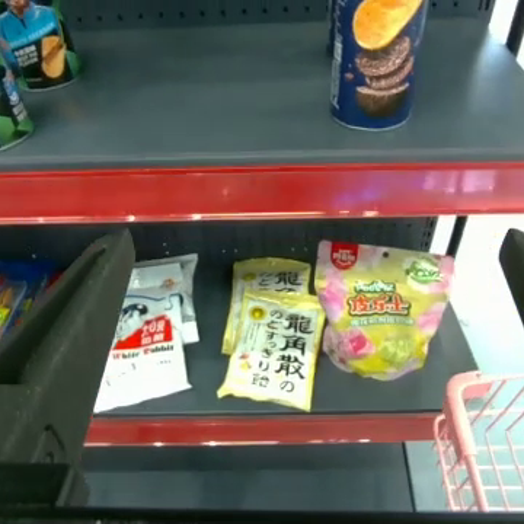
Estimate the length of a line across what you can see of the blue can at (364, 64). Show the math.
Actual size ≈ 6.1 cm
Edges: (333, 64), (414, 65)
Size in pixels = √((414 - 333)² + (65 - 64)²) = 81 px
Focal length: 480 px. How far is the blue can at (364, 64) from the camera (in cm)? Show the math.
Depth = focal length · actual size / size in pixels = 480 · 6.1 / 81 = 36.1 cm
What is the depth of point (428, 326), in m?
0.64
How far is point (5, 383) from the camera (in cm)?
7.9
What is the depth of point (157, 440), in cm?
68.1
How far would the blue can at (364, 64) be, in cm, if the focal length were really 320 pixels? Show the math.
Depth = focal length · actual size / size in pixels = 320 · 6.1 / 81 = 24.1 cm
